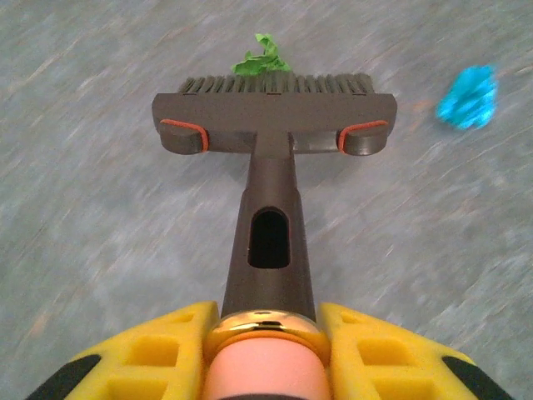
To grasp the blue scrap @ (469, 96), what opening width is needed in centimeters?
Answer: 3.5cm
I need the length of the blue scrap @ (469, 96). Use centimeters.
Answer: 5.1cm
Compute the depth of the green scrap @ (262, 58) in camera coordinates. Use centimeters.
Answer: 25.8cm
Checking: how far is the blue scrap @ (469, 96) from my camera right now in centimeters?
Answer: 23.2cm
